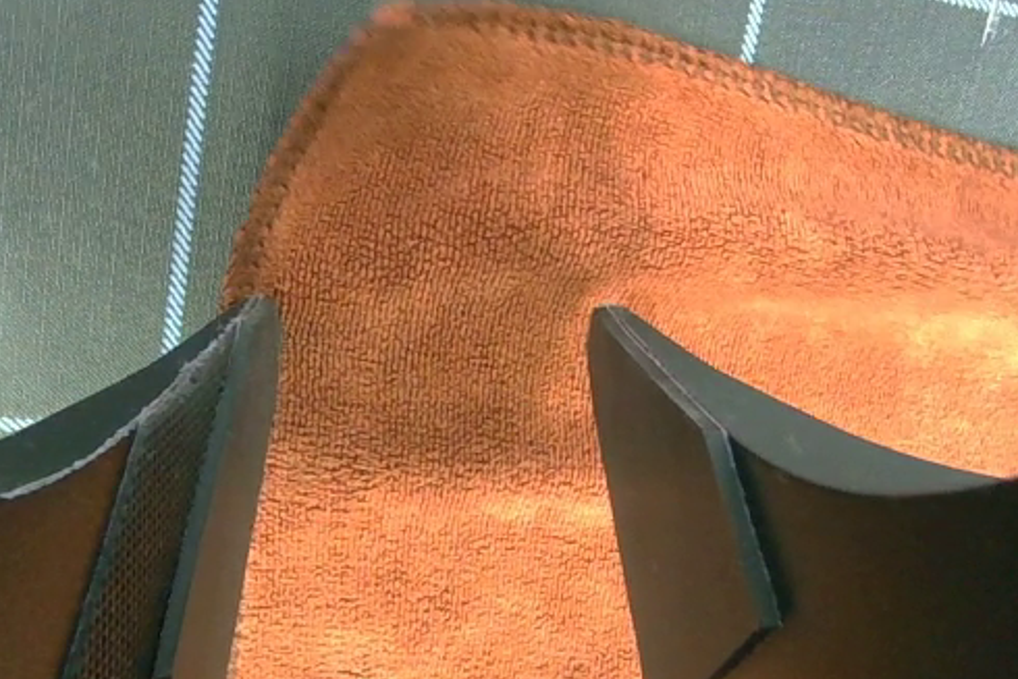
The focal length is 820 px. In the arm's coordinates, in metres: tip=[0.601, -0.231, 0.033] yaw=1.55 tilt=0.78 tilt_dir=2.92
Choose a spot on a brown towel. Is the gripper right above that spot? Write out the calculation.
Brown towel: at (497, 169)
Spot straight below the gripper: (424, 314)
Gap right in the picture ≈ 0.013 m
Gap up in the picture ≈ 0.028 m
Picture right, in the arm's axes = (cos(yaw), sin(yaw)) = (cos(1.55), sin(1.55)) = (0.021, 1.000)
Picture up, in the arm's axes = (-sin(yaw), cos(yaw)) = (-1.000, 0.021)
Move = gap right · picture right + gap up · picture up = 0.013 · (0.021, 1.000) + 0.028 · (-1.000, 0.021) = (-0.028, 0.014) m
Goal = tip + move = (0.601, -0.231) + (-0.028, 0.014) = (0.573, -0.217) m
Distance to move = √((-0.028)² + 0.014²) = 0.031 m
Lined up (within 0.02 m)? 0.031 ≥ 0.02, so no
